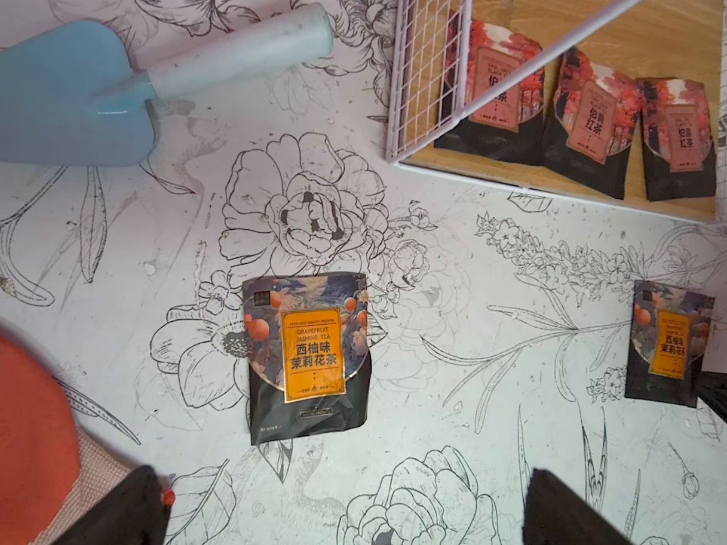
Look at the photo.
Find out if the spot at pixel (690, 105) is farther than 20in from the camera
No.
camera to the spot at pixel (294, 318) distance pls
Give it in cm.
Around 23.9cm.
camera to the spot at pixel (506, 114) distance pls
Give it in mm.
Around 273mm.
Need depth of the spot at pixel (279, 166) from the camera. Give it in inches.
Around 9.6in.
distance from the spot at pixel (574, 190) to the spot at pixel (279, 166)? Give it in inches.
Around 8.3in.
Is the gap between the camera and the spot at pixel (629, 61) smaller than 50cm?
Yes.
